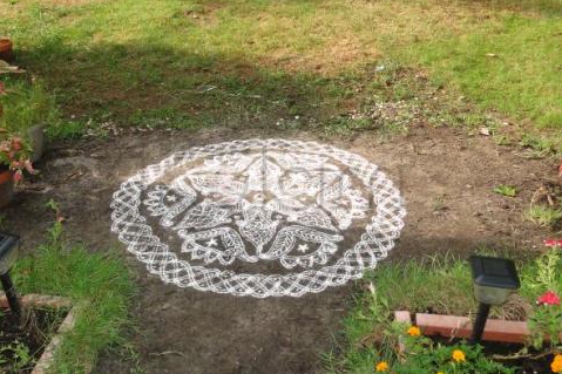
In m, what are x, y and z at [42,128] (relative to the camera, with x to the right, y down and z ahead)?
(-1.61, -0.40, 3.99)

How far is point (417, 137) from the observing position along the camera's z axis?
4.11 metres

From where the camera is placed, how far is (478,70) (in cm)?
489

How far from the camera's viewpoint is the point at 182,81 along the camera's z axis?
4.95 m

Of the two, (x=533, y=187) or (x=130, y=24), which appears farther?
(x=130, y=24)

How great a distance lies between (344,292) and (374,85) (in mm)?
2347

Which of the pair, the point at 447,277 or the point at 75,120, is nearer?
the point at 447,277

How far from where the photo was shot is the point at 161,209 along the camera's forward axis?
3.47m

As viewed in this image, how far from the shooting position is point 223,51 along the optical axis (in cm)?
546

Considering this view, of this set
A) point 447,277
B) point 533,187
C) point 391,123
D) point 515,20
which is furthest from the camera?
point 515,20

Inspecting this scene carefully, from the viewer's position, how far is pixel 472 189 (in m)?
3.58

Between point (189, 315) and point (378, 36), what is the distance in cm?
371

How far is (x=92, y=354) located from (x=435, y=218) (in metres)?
1.93

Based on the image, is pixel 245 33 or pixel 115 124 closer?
pixel 115 124

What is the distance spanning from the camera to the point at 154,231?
10.9 ft

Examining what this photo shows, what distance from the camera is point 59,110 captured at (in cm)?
454

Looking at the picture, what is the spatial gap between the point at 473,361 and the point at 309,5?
4891 mm

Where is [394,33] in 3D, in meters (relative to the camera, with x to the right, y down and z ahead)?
(1.07, -1.45, 5.67)

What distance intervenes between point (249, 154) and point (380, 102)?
1214mm

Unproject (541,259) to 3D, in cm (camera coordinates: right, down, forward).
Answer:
(122, 34, 284)

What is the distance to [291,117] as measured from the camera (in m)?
4.40

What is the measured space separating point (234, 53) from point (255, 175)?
2.03 meters

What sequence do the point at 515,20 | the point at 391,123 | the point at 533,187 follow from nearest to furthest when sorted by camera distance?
the point at 533,187 < the point at 391,123 < the point at 515,20
